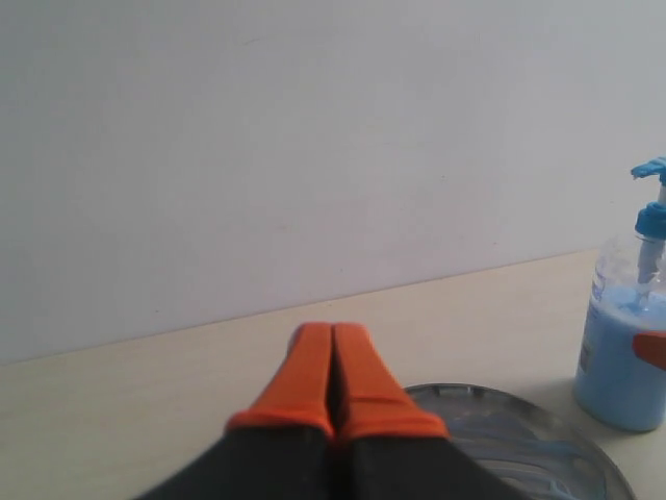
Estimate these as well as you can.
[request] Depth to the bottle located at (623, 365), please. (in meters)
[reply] 0.458 meters.
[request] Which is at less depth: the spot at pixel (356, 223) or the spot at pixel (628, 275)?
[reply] The spot at pixel (628, 275).
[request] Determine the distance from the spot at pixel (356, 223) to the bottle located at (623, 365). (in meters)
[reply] 0.351 meters.
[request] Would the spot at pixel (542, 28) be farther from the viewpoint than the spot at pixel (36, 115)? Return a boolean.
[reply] True
